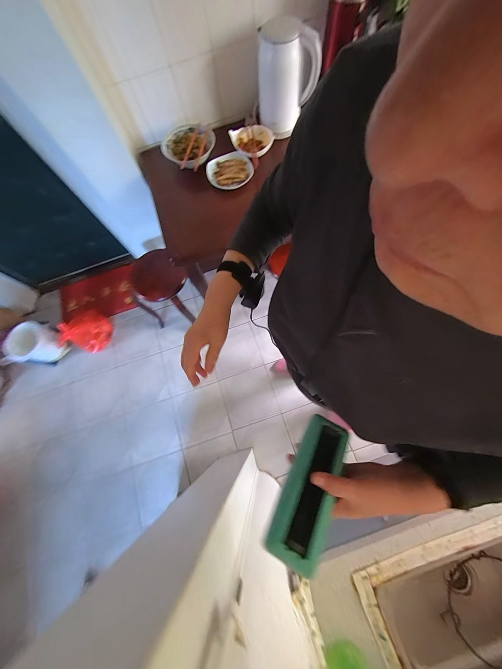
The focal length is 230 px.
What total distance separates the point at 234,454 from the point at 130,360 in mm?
879

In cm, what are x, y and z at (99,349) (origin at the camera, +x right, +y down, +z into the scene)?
(-97.5, 9.8, 149.1)

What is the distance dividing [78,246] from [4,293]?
518mm

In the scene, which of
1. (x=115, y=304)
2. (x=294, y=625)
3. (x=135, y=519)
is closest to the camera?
(x=294, y=625)

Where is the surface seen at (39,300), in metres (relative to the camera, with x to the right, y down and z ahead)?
(-1.472, -0.237, 1.613)

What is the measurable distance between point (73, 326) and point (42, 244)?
1.762ft

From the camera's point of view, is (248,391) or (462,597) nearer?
(462,597)

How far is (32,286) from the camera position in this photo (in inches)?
59.85

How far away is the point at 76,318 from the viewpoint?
1.381 metres

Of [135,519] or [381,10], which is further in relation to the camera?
[135,519]

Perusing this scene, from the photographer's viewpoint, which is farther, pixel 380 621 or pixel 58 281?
pixel 58 281

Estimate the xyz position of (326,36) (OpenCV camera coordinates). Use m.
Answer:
(0.226, -0.892, 0.695)

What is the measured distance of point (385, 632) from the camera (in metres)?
0.541

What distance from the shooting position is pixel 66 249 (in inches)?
57.06

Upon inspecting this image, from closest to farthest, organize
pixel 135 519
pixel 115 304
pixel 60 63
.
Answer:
pixel 60 63 → pixel 135 519 → pixel 115 304

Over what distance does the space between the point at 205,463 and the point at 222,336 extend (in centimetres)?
113.6

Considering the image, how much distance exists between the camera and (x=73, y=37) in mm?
609

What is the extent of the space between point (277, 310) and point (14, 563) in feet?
6.274

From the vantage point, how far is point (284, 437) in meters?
1.304

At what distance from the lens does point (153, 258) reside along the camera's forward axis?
117.2cm

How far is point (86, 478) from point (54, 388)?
58.2 cm

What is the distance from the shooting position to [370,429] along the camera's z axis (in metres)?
0.313

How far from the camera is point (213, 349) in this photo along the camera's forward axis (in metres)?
0.410
